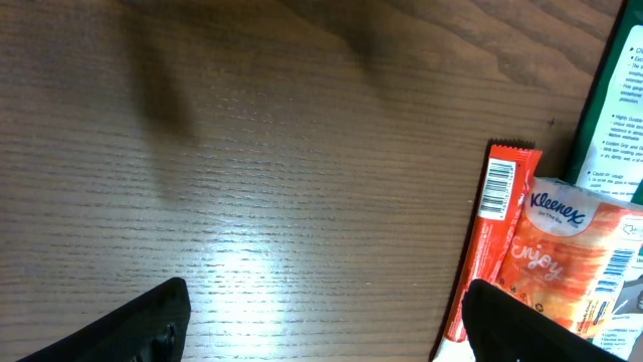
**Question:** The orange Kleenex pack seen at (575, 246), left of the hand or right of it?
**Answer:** right

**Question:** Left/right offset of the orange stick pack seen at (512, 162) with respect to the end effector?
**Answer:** 10.4 centimetres right

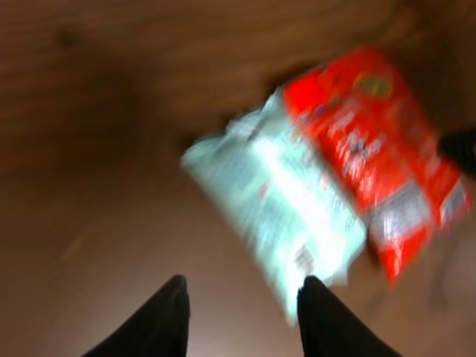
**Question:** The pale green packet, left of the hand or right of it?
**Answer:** right

